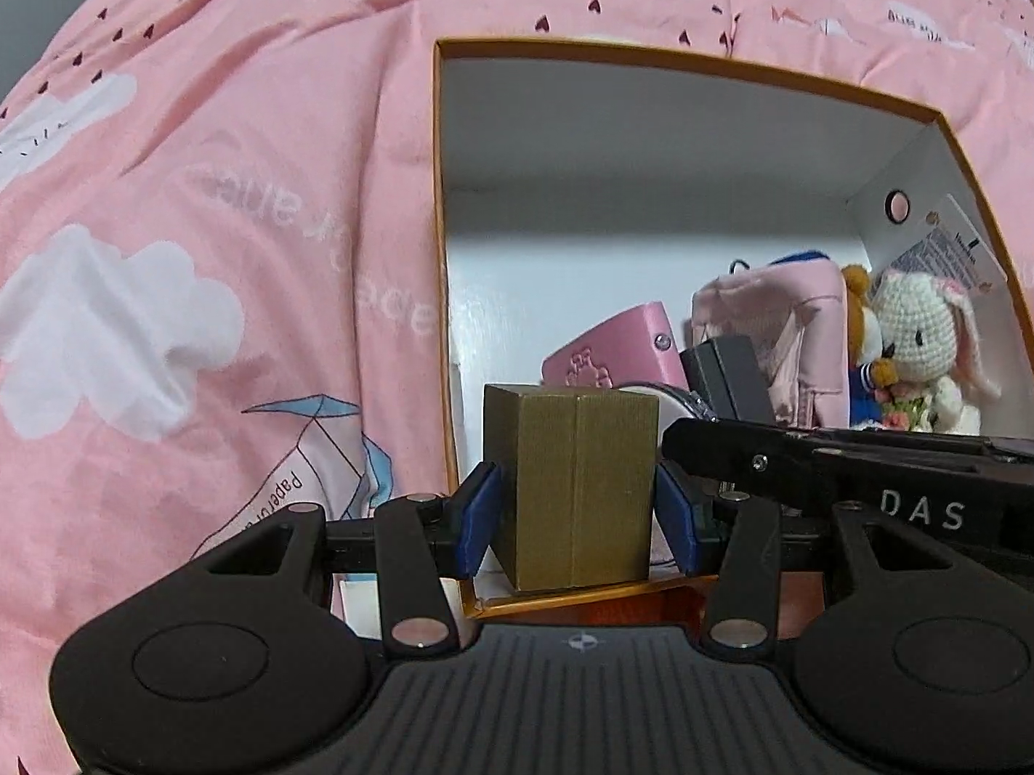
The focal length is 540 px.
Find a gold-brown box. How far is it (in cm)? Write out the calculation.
Pixel: (576, 452)
Edges: (502, 487), (652, 493)
Size in pixels = √((652 − 502)² + (493 − 487)²) = 150 px
Real size ≈ 3.9 cm
Distance from the camera = focal length × real size / size in pixels = 540 × 3.9 / 150 = 14.0 cm
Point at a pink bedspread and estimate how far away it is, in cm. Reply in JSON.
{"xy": [216, 258], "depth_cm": 20.1}
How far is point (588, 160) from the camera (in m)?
0.292
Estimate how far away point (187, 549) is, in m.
0.157
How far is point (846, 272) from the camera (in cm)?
25.8
